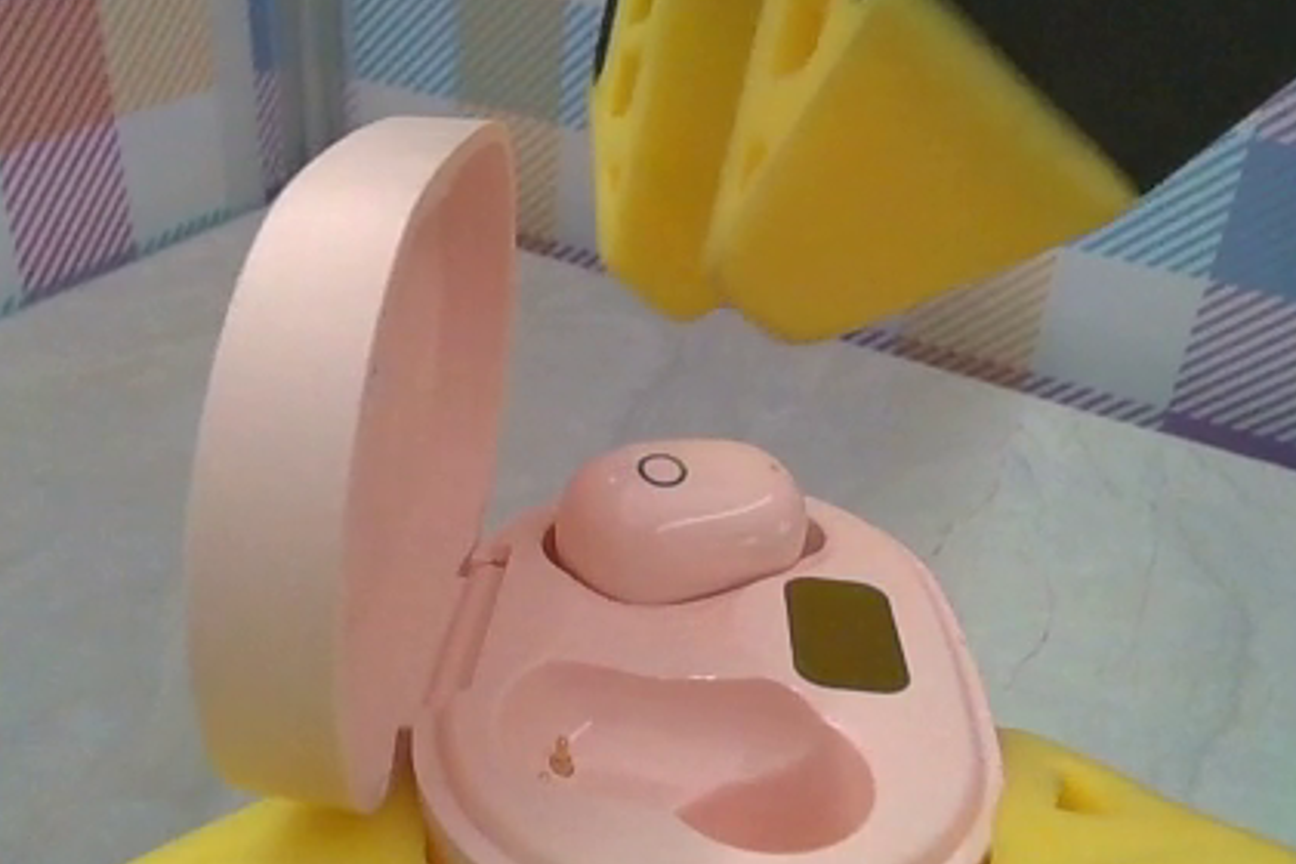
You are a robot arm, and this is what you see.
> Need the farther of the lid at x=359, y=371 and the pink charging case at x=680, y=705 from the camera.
The pink charging case is the more distant one.
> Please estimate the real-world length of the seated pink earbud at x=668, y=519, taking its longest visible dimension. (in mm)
About 21 mm, I think.
